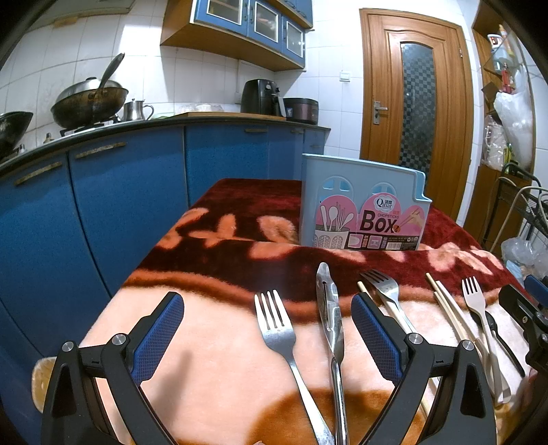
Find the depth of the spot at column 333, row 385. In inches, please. 4.2 inches
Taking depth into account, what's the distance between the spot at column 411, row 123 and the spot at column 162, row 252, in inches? 64.0 inches
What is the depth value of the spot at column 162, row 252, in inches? 9.3 inches
